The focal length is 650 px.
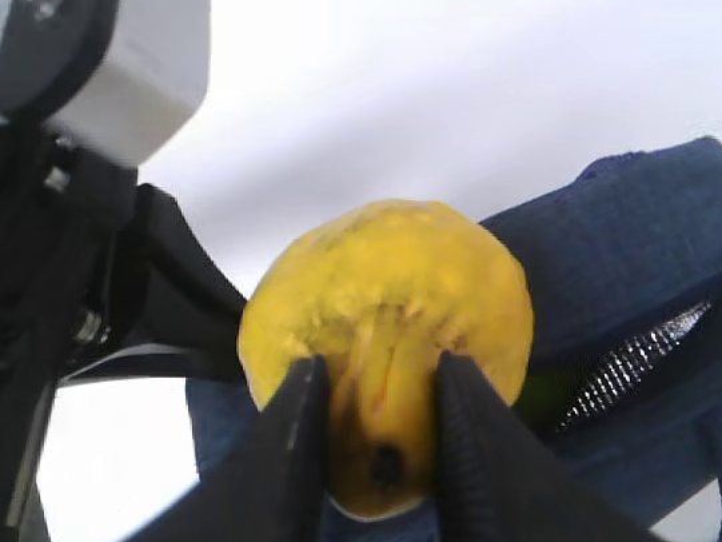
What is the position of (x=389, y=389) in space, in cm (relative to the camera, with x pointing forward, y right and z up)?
(10.9, 0.5, -2.0)

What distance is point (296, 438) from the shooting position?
3.47 inches

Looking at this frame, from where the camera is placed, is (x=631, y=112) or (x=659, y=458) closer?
(x=659, y=458)

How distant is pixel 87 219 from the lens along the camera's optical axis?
14.5cm

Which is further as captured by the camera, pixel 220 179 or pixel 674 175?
pixel 220 179

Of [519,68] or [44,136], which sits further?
[519,68]

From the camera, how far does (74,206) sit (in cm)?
14.2

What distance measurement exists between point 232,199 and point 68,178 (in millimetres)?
335

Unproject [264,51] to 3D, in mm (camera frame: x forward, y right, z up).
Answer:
(516, -75, 172)

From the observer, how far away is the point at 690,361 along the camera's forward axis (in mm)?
193

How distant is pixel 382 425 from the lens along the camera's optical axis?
4.16 inches

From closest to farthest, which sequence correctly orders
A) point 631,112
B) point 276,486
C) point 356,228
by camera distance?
point 276,486, point 356,228, point 631,112

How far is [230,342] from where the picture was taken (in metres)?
0.194

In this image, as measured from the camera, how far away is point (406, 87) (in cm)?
47.5

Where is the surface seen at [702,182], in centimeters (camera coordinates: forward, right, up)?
(19.4, 10.3, 2.7)

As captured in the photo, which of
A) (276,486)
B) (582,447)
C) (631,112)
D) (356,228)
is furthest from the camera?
(631,112)

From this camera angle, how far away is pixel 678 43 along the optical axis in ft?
1.453

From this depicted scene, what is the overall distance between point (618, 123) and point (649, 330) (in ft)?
0.913

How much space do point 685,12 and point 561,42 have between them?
86 mm

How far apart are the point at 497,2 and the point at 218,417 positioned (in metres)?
0.388

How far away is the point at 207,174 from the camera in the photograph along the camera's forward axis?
484mm

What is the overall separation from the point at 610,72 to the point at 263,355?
1.304 ft

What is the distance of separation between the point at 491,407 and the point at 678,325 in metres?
0.128
